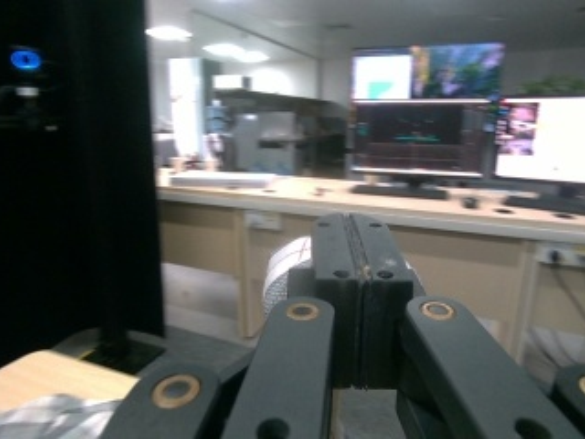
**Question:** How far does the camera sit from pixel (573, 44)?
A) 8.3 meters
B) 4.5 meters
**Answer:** B

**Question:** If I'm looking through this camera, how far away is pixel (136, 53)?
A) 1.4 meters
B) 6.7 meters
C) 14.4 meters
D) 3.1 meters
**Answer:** A

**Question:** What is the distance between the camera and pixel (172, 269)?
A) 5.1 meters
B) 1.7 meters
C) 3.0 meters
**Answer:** C

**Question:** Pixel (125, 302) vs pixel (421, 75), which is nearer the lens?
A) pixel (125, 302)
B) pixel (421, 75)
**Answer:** A

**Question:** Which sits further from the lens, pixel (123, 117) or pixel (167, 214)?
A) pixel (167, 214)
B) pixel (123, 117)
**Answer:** A

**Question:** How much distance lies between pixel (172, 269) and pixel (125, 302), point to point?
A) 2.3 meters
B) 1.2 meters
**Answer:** B

